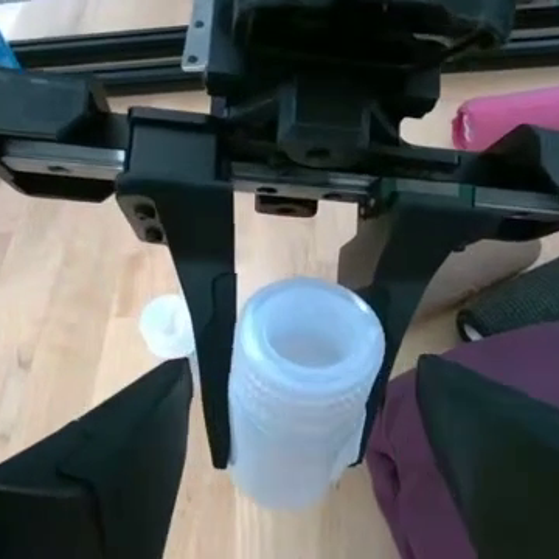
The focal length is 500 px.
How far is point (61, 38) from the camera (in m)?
0.489
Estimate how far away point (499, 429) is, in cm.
7.6
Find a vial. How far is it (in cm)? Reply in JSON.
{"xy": [302, 390], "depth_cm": 10.0}
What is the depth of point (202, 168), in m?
0.126
